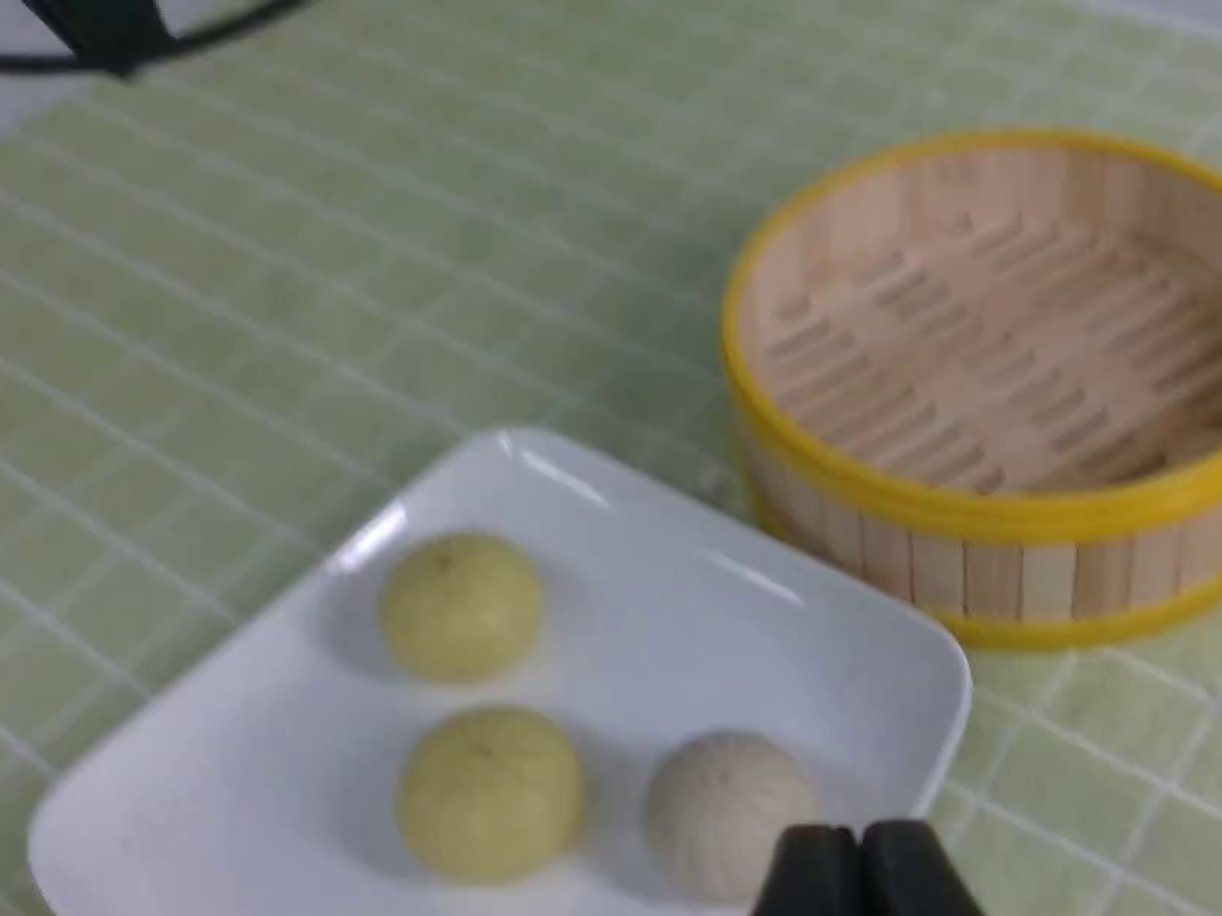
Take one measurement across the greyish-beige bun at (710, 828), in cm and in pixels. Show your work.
Real span ≈ 5.1 cm
Opposite edges: (668, 875), (783, 749)
Span in pixels = √((783 − 668)² + (875 − 749)²) = 171 px
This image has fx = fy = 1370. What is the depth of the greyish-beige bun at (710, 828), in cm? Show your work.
Distance = focal length × real span / span in pixels = 1370 × 5.1 / 171 = 40.9 cm
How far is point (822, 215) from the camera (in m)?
0.56
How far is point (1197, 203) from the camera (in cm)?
55.8
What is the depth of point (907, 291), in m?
0.58
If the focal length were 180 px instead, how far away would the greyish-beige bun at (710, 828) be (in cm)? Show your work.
Distance = focal length × real span / span in pixels = 180 × 5.1 / 171 = 5.4 cm
